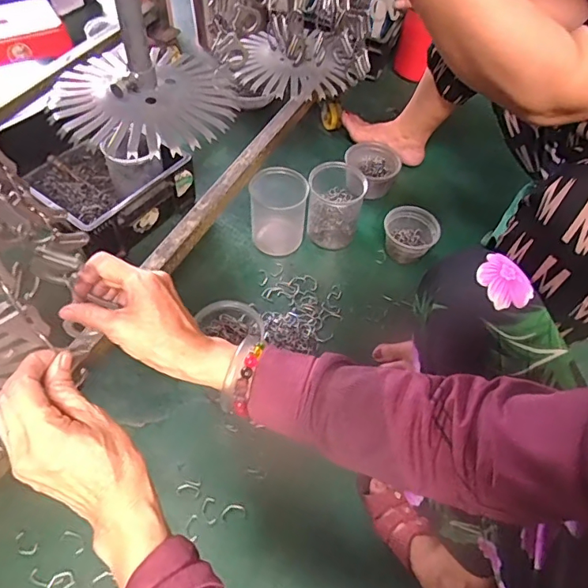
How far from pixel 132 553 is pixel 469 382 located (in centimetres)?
25.8

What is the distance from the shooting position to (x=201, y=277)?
901 millimetres

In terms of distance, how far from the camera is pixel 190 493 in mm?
684

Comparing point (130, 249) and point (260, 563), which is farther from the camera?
point (130, 249)

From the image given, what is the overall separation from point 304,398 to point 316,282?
20.85 inches

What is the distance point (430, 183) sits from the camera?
1.077 meters

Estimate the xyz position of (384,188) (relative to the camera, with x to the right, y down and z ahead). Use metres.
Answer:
(0.189, -0.221, 0.997)

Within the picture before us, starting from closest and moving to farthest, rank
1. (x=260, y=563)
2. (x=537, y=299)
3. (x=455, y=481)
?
(x=455, y=481) → (x=537, y=299) → (x=260, y=563)

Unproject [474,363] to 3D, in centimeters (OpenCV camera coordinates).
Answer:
(16.7, 6.4, 44.9)

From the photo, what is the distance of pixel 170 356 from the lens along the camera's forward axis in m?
0.383

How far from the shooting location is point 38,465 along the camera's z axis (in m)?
0.311

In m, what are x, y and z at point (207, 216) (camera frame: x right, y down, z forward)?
(-0.136, -0.123, 0.759)

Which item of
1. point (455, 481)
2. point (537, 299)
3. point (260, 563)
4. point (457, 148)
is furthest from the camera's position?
point (457, 148)

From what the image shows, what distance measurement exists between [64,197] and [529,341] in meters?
0.856

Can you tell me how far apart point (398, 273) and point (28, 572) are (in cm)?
71.4

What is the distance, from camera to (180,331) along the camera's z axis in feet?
1.272

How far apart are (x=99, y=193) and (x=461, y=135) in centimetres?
74.7

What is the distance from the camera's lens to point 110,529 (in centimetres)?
32.9

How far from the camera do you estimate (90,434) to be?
1.060 feet

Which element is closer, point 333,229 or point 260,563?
point 260,563

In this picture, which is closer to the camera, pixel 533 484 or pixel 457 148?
pixel 533 484

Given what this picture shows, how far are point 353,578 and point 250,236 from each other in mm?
588

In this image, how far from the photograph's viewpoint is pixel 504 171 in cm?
92.1
